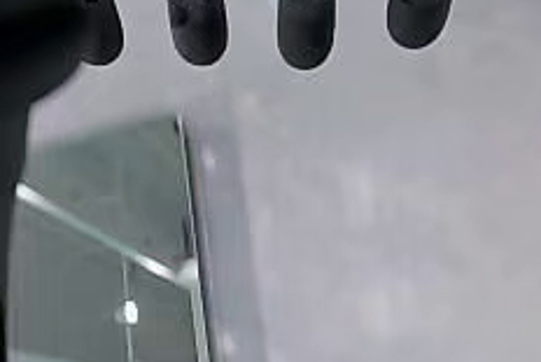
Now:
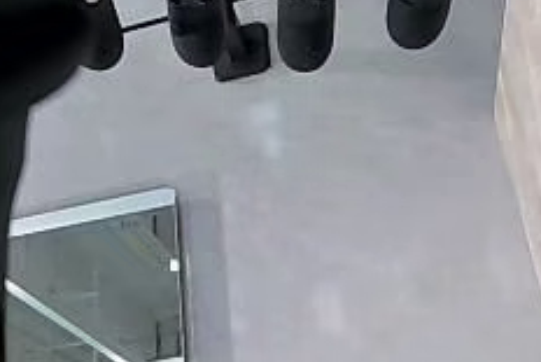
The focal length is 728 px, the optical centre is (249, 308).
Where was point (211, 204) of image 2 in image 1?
[227, 131]
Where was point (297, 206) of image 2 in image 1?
[329, 129]
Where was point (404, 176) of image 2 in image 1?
[458, 85]
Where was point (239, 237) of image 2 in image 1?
[262, 168]
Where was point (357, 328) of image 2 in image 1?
[405, 274]
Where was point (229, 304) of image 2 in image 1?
[255, 250]
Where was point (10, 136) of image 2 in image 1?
on the gripper
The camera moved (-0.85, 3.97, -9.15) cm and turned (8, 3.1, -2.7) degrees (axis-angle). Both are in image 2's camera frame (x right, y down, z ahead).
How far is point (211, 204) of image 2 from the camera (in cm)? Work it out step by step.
In image 1: (227, 131)
Lens distortion: small
With the camera's turn undone = (227, 131) rotated by (-8, -3.1, 2.7) degrees = (194, 234)
Parallax in y = 234 - 204 = 30 px
Pixels from centre = 234 - 308 = -74 px
Depth = (focal length · move down - pixels from centre · move ahead) / parallax = (728 · 3.97 - (-74) · (-9.15)) / 30 = (2890.16 - 677.1) / 30 = 2213.06 / 30 = 73.8 cm
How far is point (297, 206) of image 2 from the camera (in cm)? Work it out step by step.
In image 1: (329, 129)
Lens distortion: small
With the camera's turn undone = (329, 129) rotated by (-8, -3.1, 2.7) degrees = (294, 237)
Parallax in y = 237 - 206 = 31 px
Pixels from centre = 237 - 308 = -71 px
Depth = (focal length · move down - pixels from centre · move ahead) / parallax = (728 · 3.97 - (-71) · (-9.15)) / 31 = (2890.16 - 649.65) / 31 = 2240.51 / 31 = 72.3 cm
